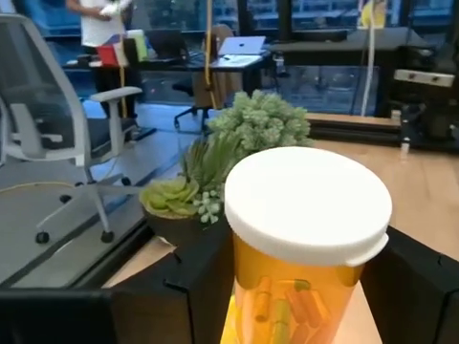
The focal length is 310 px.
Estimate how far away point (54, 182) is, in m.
2.309
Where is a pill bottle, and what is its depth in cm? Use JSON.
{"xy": [308, 201], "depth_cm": 8.0}
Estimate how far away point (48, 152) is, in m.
1.499
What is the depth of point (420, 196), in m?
0.452
